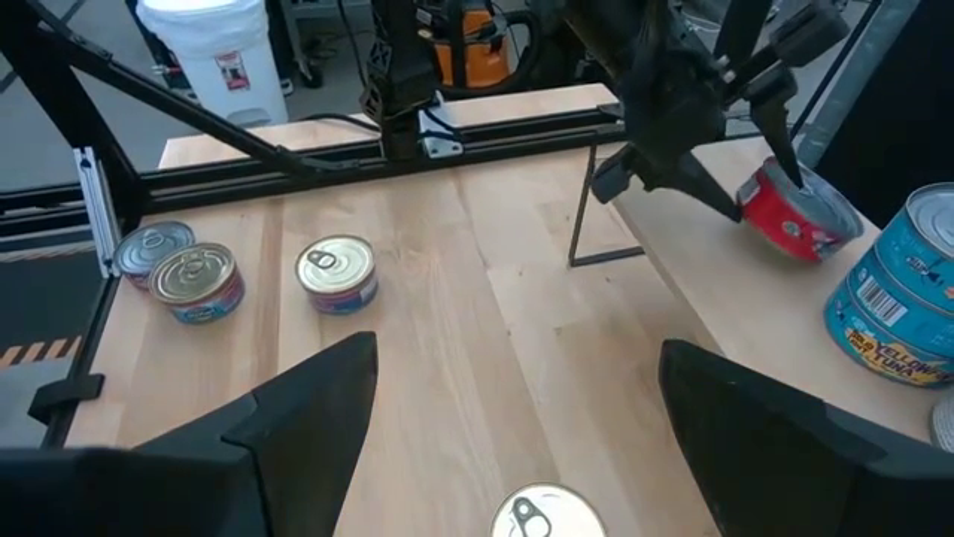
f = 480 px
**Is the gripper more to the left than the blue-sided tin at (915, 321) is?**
Yes

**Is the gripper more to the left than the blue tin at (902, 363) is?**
Yes

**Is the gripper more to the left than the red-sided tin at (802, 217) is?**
Yes

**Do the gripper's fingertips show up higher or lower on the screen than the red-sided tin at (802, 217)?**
Lower

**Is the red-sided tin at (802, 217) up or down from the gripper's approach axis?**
down

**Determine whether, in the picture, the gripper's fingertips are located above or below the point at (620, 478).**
Above

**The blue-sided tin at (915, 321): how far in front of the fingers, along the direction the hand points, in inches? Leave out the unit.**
5.9

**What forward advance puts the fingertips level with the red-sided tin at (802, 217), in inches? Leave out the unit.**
9.2

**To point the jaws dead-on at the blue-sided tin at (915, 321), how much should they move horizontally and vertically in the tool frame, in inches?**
9.4 to the right / 2.6 down

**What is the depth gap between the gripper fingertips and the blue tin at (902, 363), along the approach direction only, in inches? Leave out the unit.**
6.1

